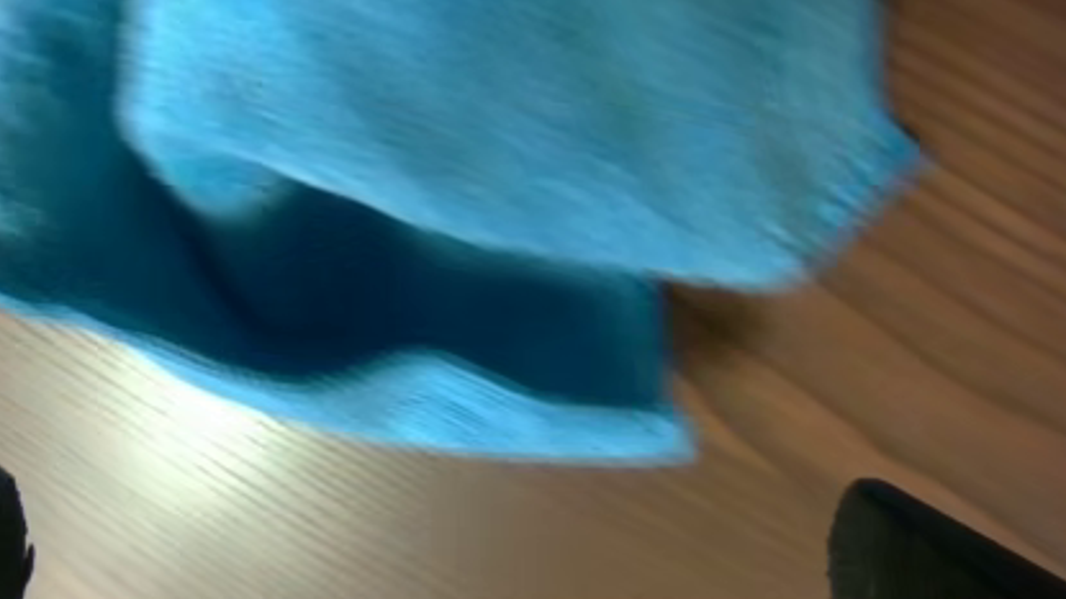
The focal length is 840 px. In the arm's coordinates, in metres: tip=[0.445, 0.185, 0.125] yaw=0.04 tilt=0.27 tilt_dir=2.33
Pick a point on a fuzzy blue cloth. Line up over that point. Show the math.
Fuzzy blue cloth: pixel (342, 111)
Going straight down, the gripper lands at: (509, 266)
Offset right in the image ~ -0.033 m
Offset up in the image ~ 0.041 m
Image right, in the arm's axes = (cos(yaw), sin(yaw)) = (cos(0.04), sin(0.04)) = (0.999, 0.040)
Image up, in the arm's axes = (-sin(yaw), cos(yaw)) = (-0.040, 0.999)
Move = offset right * image right + offset up * image up = -0.033 * (0.999, 0.040) + 0.041 * (-0.040, 0.999) = (-0.035, 0.040) m
Target = tip + move = (0.445, 0.185) + (-0.035, 0.040) = (0.410, 0.225) m
Distance to move = sqrt((-0.035)**2 + 0.040**2) = 0.053 m
Already lined up (within 0.02 m)? 0.053 >= 0.02, so no
